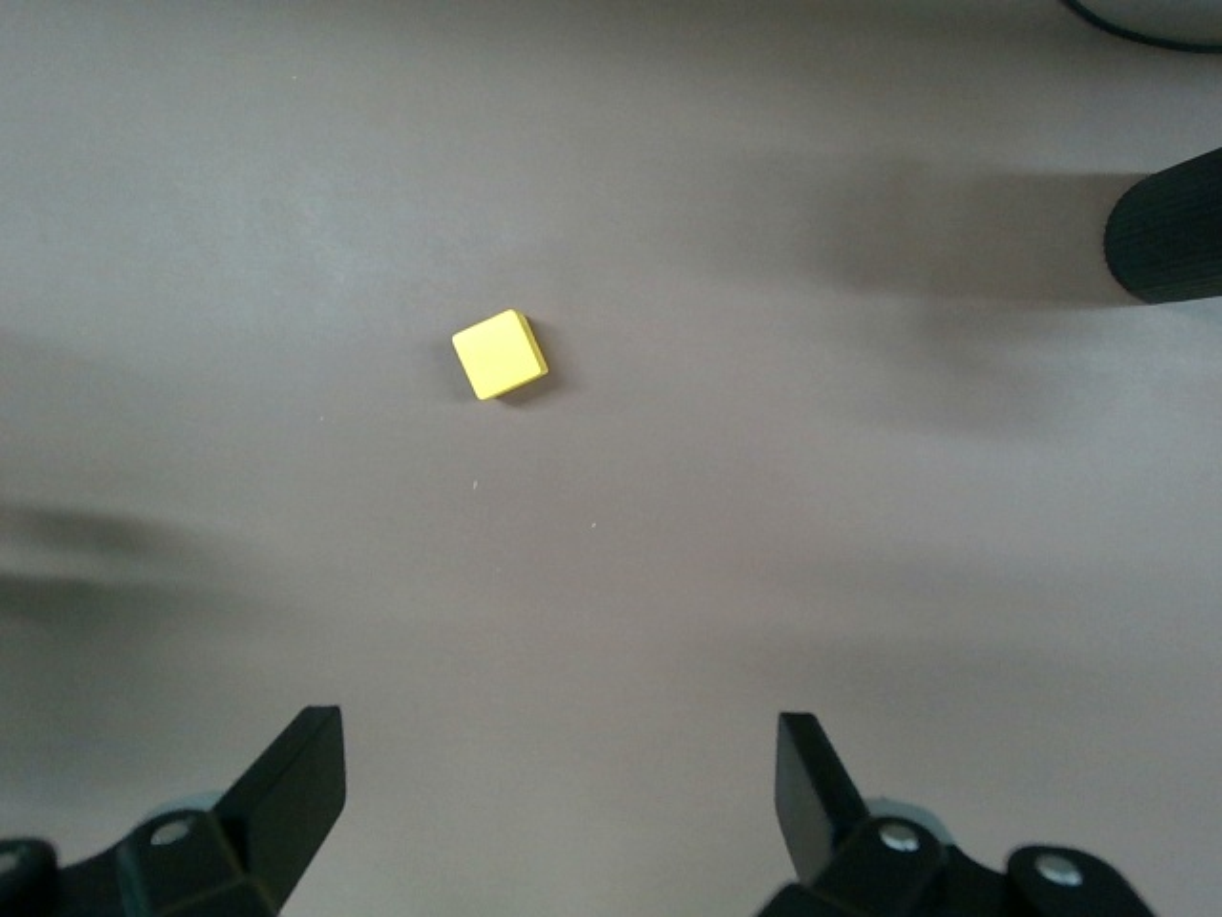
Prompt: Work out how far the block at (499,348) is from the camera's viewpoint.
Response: 51.5 cm

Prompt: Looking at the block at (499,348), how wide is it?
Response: 5.5 cm

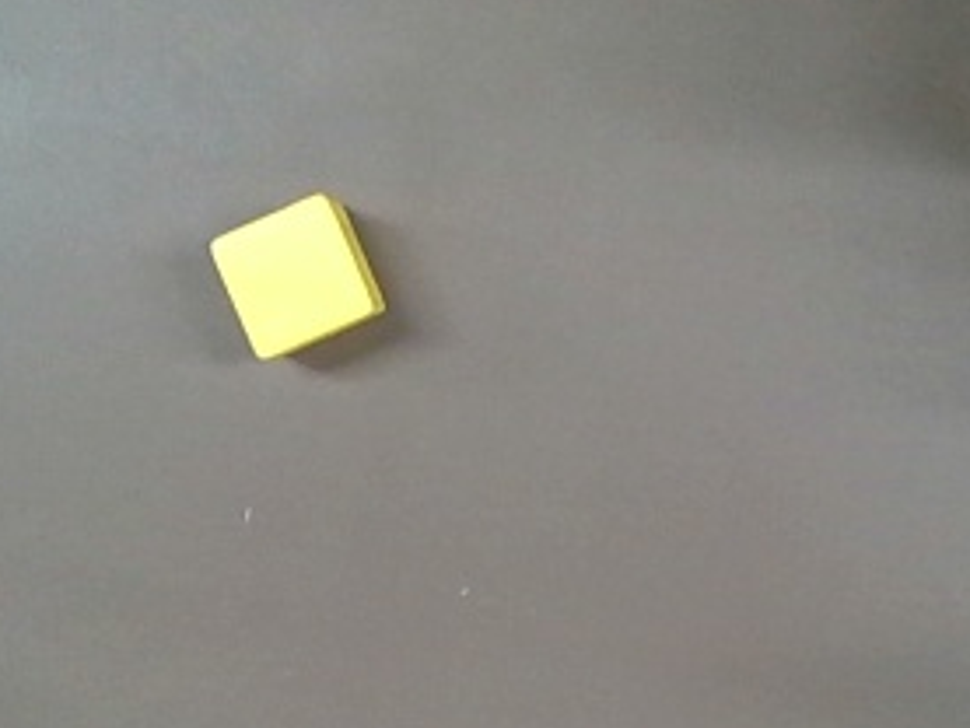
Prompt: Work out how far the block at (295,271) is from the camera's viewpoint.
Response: 51.4 cm

